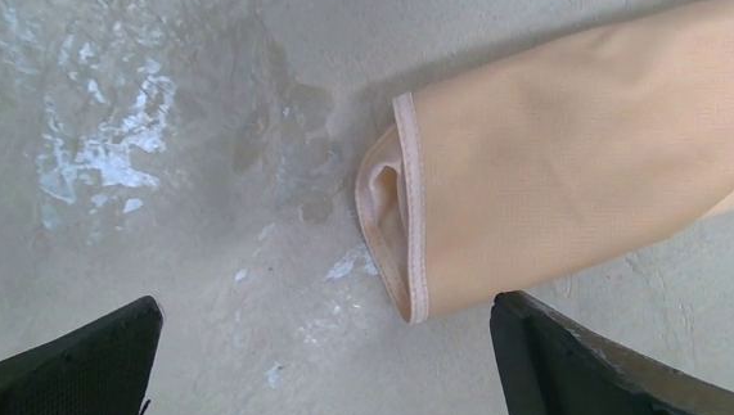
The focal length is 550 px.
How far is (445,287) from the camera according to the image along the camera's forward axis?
0.227 meters

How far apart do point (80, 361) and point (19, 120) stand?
0.144m

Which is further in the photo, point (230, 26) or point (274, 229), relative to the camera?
point (274, 229)

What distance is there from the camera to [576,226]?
22.9 centimetres

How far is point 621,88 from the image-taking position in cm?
20.8

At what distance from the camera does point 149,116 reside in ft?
0.702

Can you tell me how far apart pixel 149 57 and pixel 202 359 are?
13.1 cm

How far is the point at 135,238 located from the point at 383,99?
0.117 metres

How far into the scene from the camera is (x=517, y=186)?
22.0 centimetres

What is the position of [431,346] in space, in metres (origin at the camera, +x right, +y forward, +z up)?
(0.030, 0.260, -0.065)

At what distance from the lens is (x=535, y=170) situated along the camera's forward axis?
218 mm

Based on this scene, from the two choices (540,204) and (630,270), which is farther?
(630,270)

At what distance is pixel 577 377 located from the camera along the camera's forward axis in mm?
103

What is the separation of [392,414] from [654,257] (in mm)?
146

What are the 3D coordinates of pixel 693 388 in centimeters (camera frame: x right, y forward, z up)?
(5.1, 8.6, -2.8)

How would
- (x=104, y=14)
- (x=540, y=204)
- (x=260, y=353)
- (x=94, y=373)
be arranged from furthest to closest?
(x=260, y=353), (x=540, y=204), (x=104, y=14), (x=94, y=373)

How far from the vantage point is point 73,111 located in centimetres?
21.0

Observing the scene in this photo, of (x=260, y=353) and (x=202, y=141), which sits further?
(x=260, y=353)

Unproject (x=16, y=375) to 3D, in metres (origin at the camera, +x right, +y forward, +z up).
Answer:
(-0.057, 0.088, -0.027)

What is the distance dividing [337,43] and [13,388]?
16.6cm

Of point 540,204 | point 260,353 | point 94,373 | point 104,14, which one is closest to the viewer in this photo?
point 94,373

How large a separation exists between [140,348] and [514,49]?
0.178 m

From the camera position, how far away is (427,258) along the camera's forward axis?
219 millimetres
